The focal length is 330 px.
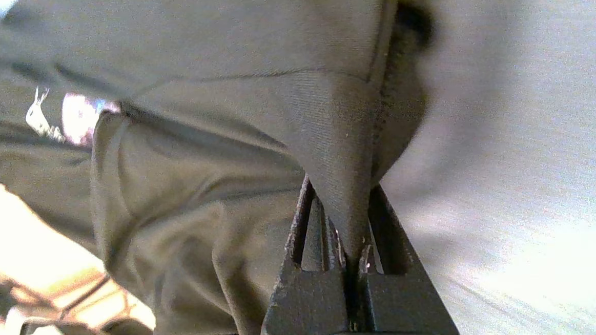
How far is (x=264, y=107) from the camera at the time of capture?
0.15m

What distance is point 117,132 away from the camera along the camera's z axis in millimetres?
214

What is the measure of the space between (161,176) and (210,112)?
5.6cm

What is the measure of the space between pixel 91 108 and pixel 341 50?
0.19m

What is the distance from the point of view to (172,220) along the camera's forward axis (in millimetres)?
202

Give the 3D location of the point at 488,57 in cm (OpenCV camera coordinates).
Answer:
(5.8, -3.3, 9.8)

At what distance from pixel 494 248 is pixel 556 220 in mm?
20

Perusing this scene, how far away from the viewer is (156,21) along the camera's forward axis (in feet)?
0.59

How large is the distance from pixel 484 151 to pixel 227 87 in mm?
117

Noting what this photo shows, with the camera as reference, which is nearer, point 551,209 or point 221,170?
point 551,209

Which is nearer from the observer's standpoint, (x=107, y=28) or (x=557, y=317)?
(x=557, y=317)

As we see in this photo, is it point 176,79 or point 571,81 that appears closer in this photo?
point 571,81

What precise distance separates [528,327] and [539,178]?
0.161 feet

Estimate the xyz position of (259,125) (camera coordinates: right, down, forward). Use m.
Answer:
(-0.018, -0.020, 0.157)

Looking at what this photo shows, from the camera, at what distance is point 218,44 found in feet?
0.54

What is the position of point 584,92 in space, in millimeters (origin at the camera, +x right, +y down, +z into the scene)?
(79, -20, 87)

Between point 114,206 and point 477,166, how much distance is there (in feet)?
0.70

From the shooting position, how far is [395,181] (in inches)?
4.80

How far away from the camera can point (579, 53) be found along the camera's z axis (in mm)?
87

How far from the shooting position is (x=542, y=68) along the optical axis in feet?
0.30

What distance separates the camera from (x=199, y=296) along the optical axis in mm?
203
